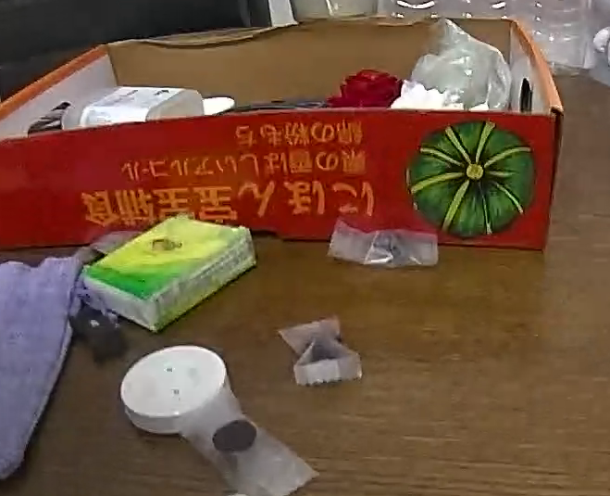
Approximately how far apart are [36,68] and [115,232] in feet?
1.11

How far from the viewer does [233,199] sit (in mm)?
325

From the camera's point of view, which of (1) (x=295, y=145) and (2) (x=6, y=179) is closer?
(1) (x=295, y=145)

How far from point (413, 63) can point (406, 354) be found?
28.6cm

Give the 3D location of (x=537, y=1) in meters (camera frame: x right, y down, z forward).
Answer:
(0.202, -0.226, 0.560)

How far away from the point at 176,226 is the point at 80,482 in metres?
0.14

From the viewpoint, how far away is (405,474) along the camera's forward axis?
0.21 m

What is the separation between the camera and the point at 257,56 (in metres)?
0.51

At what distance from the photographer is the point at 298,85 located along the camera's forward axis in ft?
1.68

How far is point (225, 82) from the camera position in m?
0.53

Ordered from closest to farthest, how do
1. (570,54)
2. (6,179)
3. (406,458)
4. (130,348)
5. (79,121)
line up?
(406,458)
(130,348)
(6,179)
(79,121)
(570,54)

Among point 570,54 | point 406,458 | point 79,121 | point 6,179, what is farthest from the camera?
point 570,54

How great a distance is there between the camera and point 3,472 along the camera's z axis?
0.709ft

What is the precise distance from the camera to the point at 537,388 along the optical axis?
9.25 inches

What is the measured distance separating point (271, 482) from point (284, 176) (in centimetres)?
15.1

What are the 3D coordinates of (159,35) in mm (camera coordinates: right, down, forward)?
(-122, -190, 576)

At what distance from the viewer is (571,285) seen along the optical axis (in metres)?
0.29

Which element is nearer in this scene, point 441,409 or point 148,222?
point 441,409

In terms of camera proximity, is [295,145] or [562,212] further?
[562,212]

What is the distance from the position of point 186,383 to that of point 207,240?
3.38 inches

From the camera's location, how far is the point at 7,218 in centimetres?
35.7

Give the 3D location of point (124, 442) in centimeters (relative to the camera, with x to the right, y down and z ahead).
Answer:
(-6.4, 6.8, 23.1)

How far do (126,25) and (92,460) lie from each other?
0.45 meters
